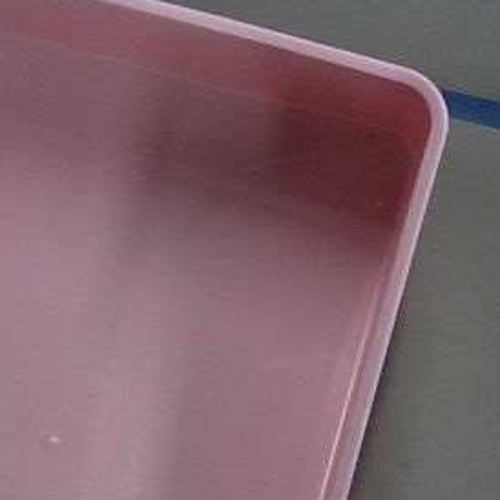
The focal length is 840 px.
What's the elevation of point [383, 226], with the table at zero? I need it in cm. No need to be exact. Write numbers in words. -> Zero centimetres.
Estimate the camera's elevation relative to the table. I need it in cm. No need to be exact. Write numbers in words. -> Thirty-three centimetres.
